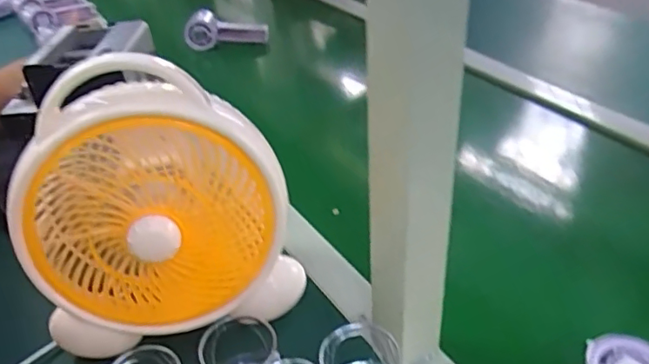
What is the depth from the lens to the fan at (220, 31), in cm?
108.2
